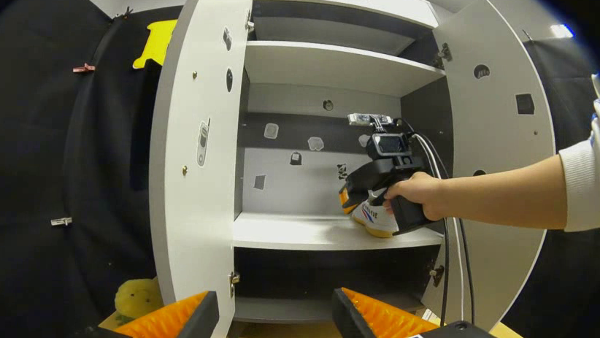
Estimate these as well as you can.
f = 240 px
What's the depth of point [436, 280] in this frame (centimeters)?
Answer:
40.3
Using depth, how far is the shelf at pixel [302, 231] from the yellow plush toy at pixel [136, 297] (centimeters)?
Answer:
49.3
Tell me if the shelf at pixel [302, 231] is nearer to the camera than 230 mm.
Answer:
no
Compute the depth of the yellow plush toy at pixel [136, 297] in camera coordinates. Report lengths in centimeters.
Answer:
41.3
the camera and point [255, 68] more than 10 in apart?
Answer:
yes
